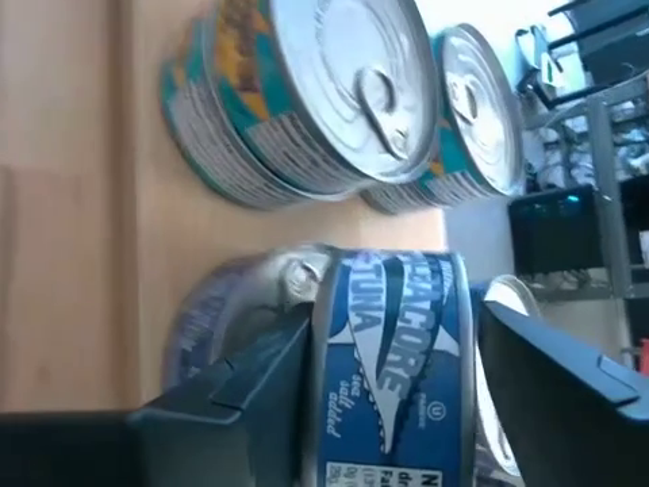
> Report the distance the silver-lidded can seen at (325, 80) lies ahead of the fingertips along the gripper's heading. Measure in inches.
1.5 in from the fingertips.
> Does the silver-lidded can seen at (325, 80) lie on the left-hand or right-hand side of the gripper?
The silver-lidded can seen at (325, 80)? left.
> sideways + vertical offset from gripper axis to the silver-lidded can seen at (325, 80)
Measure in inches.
It's 0.8 in left and 2.2 in up.
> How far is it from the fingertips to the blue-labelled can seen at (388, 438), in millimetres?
I estimate 32 mm.
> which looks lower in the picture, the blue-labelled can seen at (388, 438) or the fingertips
The blue-labelled can seen at (388, 438) is lower in the picture.
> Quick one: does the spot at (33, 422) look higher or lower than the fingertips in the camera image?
The spot at (33, 422) is lower in the camera image.
